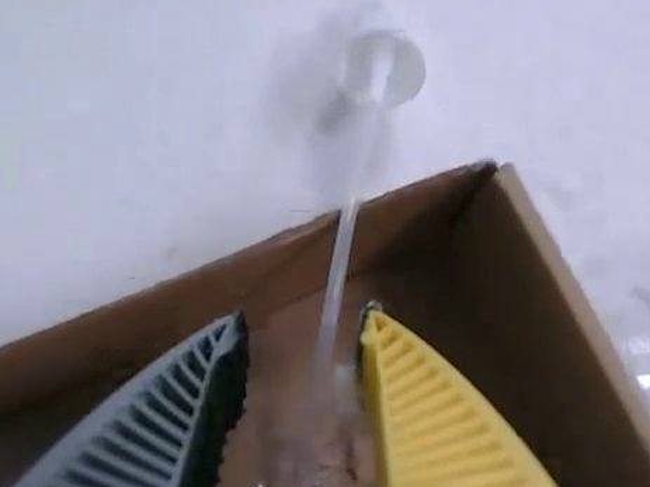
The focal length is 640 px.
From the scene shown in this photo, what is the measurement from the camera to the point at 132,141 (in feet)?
0.668

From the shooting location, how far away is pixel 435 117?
7.91 inches

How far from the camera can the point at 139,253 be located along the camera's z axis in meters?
0.196

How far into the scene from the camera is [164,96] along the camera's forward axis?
20.7 centimetres

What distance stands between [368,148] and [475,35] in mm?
50

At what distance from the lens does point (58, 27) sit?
0.213 m

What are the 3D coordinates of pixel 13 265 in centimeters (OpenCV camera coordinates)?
(-9.8, 0.7, 19.6)

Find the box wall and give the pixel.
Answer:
(503, 278)

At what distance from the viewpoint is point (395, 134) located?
201 millimetres

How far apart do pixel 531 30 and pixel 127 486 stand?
181 mm

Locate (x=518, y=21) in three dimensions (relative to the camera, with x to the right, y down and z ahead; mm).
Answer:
(61, -70, 207)

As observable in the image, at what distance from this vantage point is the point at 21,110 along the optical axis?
20.7 centimetres

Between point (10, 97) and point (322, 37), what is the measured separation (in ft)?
0.350

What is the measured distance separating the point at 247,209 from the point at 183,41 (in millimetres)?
64

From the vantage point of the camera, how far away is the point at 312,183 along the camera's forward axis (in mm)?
200
